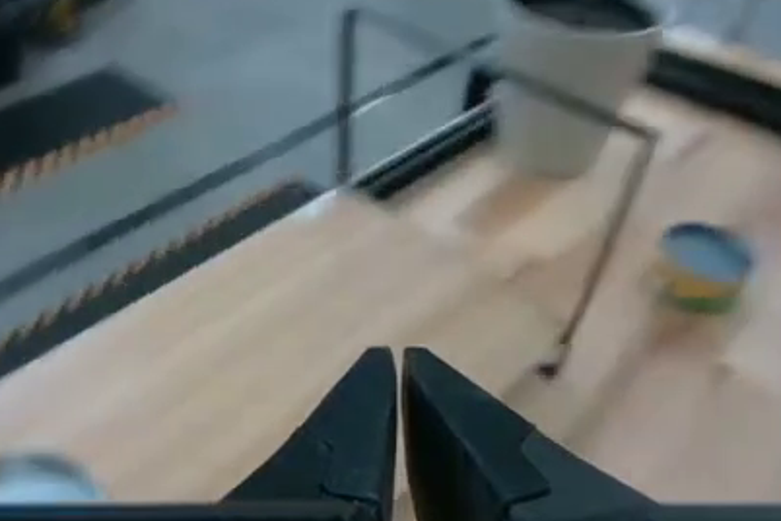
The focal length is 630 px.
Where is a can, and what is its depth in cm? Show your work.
Pixel: (706, 251)
Opposite edges: (661, 267), (752, 267)
Apparent size = 752 - 661 = 91 px
Actual size ≈ 6.1 cm
Distance from the camera = focal length * actual size / apparent size = 630 * 6.1 / 91 = 42.2 cm
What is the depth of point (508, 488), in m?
0.060
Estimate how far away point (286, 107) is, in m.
2.370
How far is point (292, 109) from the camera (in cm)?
236.0
